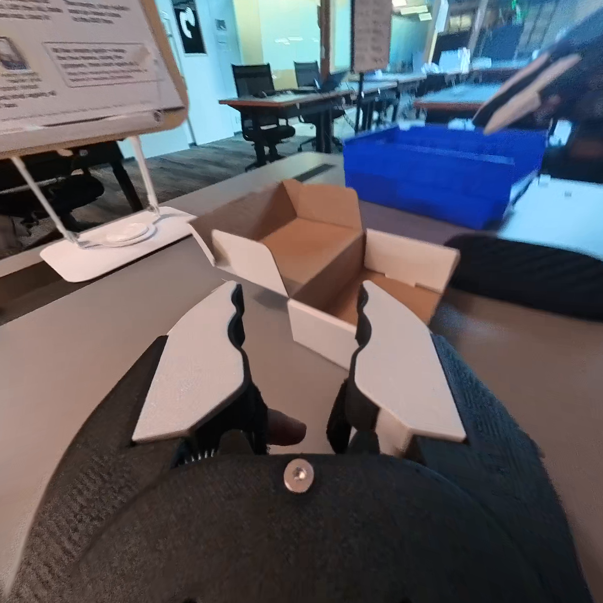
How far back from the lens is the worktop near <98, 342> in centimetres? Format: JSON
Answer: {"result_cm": 26.3}
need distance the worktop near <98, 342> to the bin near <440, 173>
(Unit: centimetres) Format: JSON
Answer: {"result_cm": 50.3}
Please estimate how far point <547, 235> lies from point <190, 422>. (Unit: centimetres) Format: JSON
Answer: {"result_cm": 53.1}
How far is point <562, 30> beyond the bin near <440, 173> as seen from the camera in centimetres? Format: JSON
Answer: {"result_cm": 341.4}
